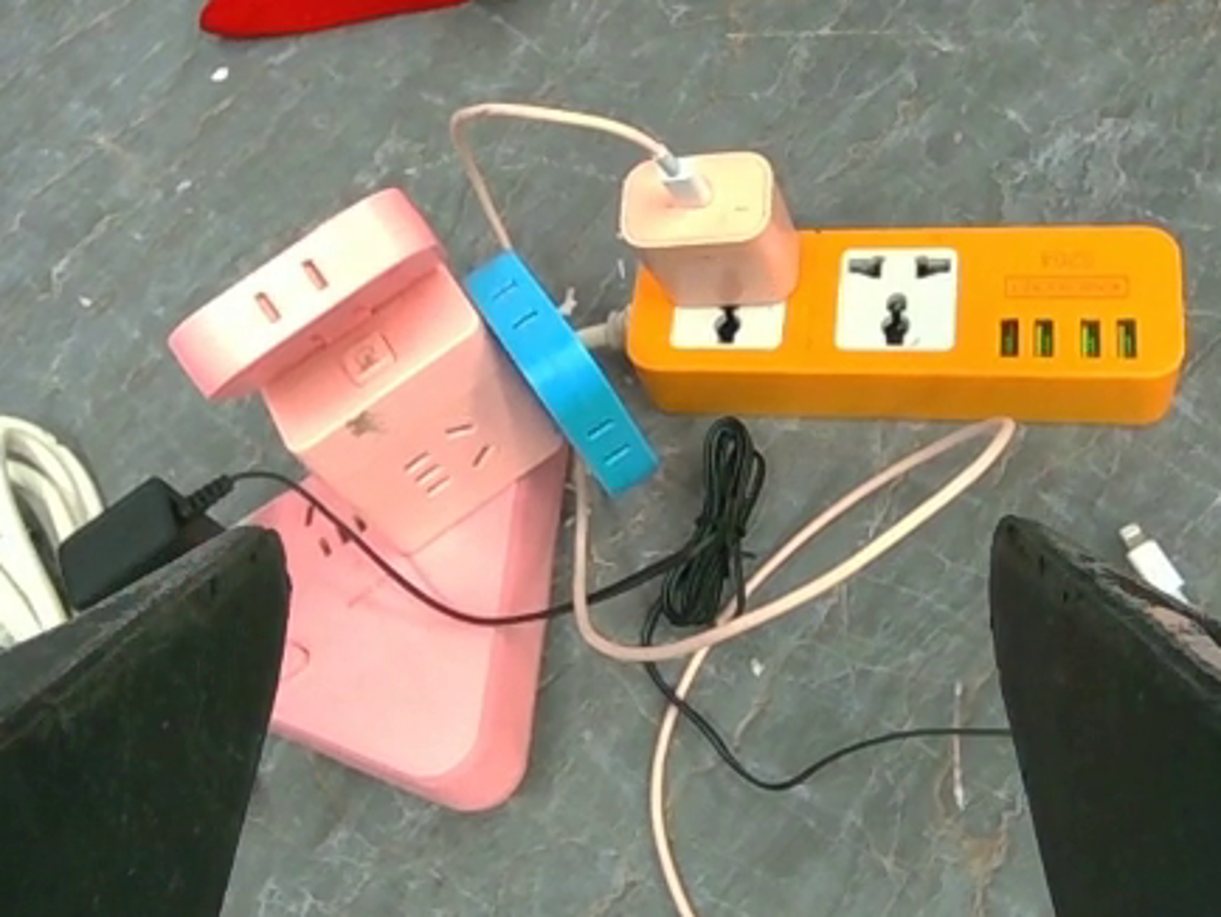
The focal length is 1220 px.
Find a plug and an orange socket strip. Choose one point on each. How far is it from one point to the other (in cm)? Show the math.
Plug: pixel (716, 248), depth: about 33.1 cm
Orange socket strip: pixel (949, 324), depth: about 34.7 cm
Gap across the image: about 7.0 cm
Depth gap = 34.7 - 33.1 = 1.6 cm
Total distance = sqrt(gap across the image^2 + depth gap^2) = sqrt(7.0^2 + 1.6^2) = 7.2 cm
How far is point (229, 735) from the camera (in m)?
0.129
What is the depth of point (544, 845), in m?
0.344
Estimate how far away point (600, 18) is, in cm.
46.9
